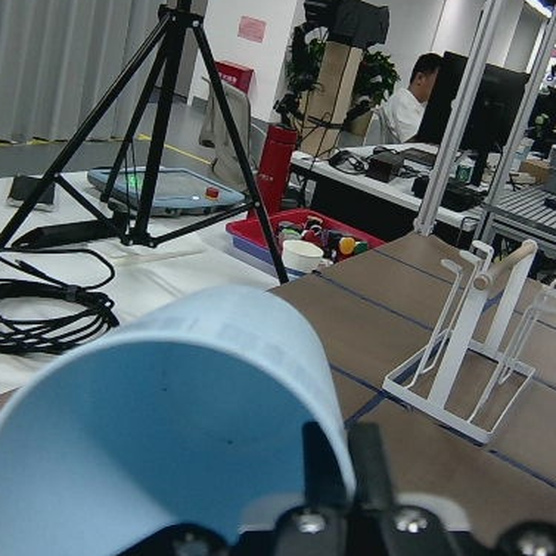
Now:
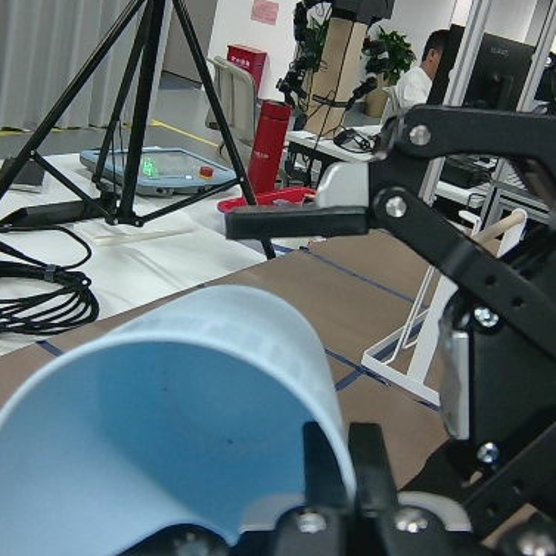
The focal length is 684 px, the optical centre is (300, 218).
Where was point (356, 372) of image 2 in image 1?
[378, 396]
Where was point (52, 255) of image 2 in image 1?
[73, 276]
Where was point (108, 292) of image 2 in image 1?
[128, 313]
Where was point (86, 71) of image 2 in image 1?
[109, 97]
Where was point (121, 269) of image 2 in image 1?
[138, 290]
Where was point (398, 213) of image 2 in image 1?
moved
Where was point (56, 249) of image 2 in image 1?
[78, 270]
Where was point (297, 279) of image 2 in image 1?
[310, 302]
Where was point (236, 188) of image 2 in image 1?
[239, 208]
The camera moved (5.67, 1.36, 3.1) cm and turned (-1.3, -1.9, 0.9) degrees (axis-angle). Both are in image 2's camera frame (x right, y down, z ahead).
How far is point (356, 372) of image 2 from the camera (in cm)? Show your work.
Match in image 1: (378, 396)
Lens distortion: small
Corrected for the turn = (378, 396) rotated by (1.3, 1.9, -0.9) degrees = (403, 379)
Disparity in x = 403 − 356 = 47 px
Pixels from centre = 403 − 300 = 103 px
Depth = (focal length × move right − pixels from centre × move ahead) / disparity = (684 × 5.67 − 103 × 3.1) / 47 = (3878.28 − 319.3) / 47 = 3558.98 / 47 = 75.7 cm
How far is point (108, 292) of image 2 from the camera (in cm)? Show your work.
Match in image 1: (128, 313)
Lens distortion: small
Corrected for the turn = (128, 313) rotated by (1.3, 1.9, -0.9) degrees = (154, 299)
Disparity in x = 154 − 108 = 46 px
Pixels from centre = 154 − 300 = -146 px
Depth = (focal length × move right − pixels from centre × move ahead) / disparity = (684 × 5.67 − (-146) × 3.1) / 46 = (3878.28 − (-452.6)) / 46 = 4330.88 / 46 = 94.1 cm
